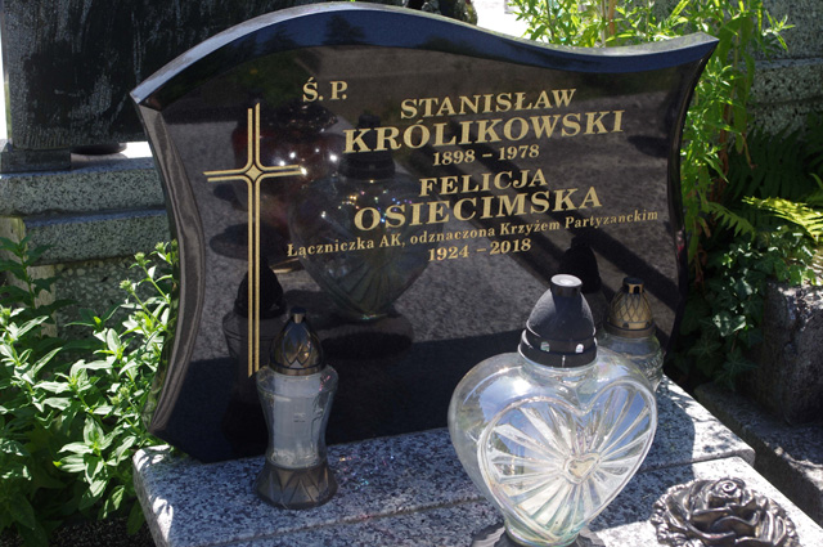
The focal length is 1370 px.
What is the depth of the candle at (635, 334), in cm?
182.7
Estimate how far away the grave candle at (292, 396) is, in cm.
166.5
